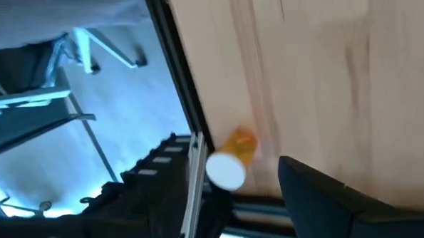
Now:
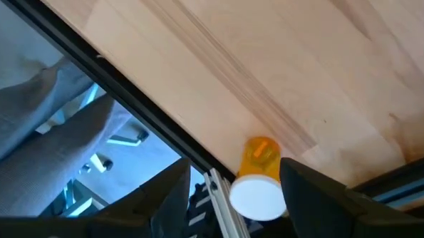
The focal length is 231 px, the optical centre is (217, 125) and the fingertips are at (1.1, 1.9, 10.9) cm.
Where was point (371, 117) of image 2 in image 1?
[326, 157]
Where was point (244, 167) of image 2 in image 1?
[226, 145]
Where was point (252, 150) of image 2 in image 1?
[237, 137]
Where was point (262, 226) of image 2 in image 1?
[211, 189]
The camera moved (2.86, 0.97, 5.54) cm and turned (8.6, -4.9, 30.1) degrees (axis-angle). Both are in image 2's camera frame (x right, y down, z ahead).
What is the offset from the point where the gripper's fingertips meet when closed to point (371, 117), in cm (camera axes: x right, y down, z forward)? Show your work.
Same point in image 1: (326, 157)
Lens distortion: small
Corrected for the turn = (326, 157) rotated by (-8.6, 4.9, -30.1) degrees = (363, 125)
Disparity in x = 363 - 371 = -8 px, too small to triangulate
Estimated depth: about 19.3 cm
Right of the camera = (x - centre x) * depth / focal length = (371 - 217) * 19.3 / 231 = 12.9 cm
Down from the camera = (y - centre y) * depth / focal length = (117 - 125) * 19.3 / 231 = -0.7 cm
Offset = (right, down, depth) - fingertips = (12.9, -0.7, 19.3) - (1.1, 1.9, 10.9) = (11.8, -2.6, 8.4) cm
Between the fingers? no
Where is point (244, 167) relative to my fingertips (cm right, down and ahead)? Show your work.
Same point in image 1: (226, 145)
Lens distortion: small
Corrected for the turn = (226, 145) rotated by (-8.6, 4.9, -30.1) degrees = (264, 167)
Disparity in x = 264 - 244 = 20 px
Pixels from centre = 264 - 217 = 47 px
Depth = (focal length * move right - pixels from centre * move ahead) / disparity = (231 * 2.86 - 47 * 5.54) / 20 = (660.66 - 260.38) / 20 = 400.28 / 20 = 20.0 cm
Right of the camera = (x - centre x) * depth / focal length = (244 - 217) * 20.0 / 231 = 2.3 cm
Down from the camera = (y - centre y) * depth / focal length = (167 - 125) * 20.0 / 231 = 3.6 cm
Offset = (right, down, depth) - fingertips = (2.3, 3.6, 20.0) - (1.1, 1.9, 10.9) = (1.2, 1.7, 9.1) cm
Between the fingers? no
